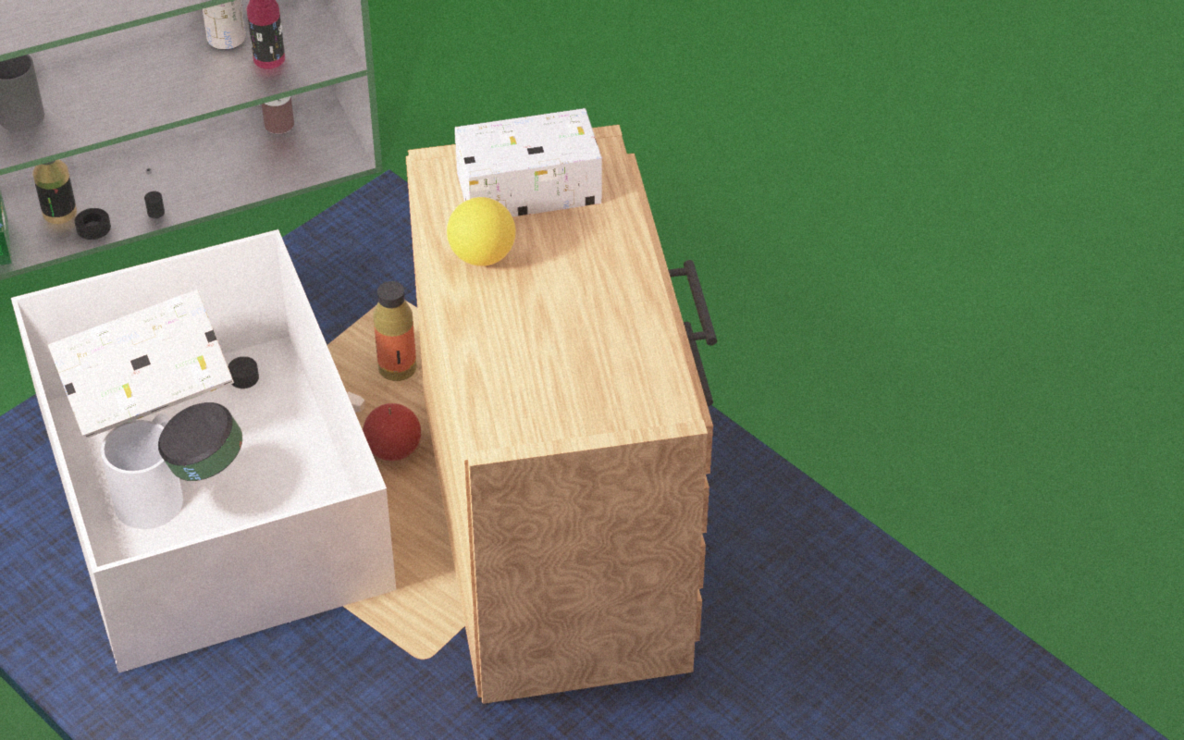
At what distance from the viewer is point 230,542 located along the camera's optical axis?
2315 millimetres

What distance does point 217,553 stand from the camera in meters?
2.320

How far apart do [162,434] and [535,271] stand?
1.538 feet

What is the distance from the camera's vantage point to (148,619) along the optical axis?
2.353 m

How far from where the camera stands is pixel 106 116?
12.568ft

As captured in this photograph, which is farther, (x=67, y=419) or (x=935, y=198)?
(x=935, y=198)

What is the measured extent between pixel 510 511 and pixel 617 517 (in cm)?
10.7

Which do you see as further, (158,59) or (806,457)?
(158,59)

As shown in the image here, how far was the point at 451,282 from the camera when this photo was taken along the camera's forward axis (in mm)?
2251

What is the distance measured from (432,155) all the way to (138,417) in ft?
1.447

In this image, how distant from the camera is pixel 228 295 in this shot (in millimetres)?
2633

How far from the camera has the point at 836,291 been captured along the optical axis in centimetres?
389.2

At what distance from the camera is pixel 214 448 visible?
2411 millimetres

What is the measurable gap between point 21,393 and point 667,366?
6.049 ft

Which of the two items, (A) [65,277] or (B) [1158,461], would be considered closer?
(B) [1158,461]

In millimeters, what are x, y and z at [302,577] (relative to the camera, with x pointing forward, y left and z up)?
(2397, 298, -214)

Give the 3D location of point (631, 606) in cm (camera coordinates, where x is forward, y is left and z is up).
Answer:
(229.6, -3.9, -23.4)
